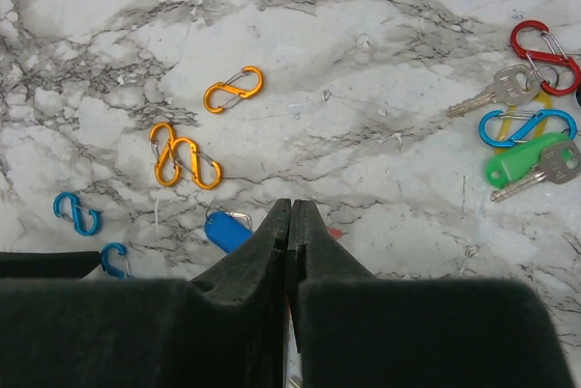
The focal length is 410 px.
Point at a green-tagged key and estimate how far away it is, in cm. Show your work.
Location: (507, 167)
Edge pixels: (520, 144), (532, 167)
Apparent span = √((532 - 520)² + (167 - 144)²) = 26 px
Real span ≈ 1.5 cm
Depth = focal length × real span / apparent span = 410 × 1.5 / 26 = 23.7 cm
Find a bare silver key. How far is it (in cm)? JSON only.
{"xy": [504, 89], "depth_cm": 24.5}
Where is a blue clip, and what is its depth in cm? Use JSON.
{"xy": [534, 118], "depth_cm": 23.4}
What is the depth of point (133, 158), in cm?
33.0
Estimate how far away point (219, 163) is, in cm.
30.4
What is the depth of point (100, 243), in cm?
32.9
